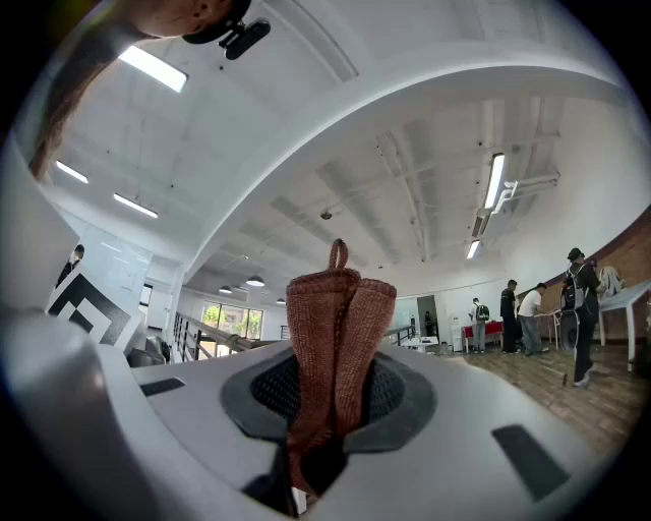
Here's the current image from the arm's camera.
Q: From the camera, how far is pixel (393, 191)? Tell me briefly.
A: Depth: 2.98 m.
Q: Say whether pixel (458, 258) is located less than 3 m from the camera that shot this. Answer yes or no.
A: No
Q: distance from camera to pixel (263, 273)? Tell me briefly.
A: Somewhere near 7.63 m.
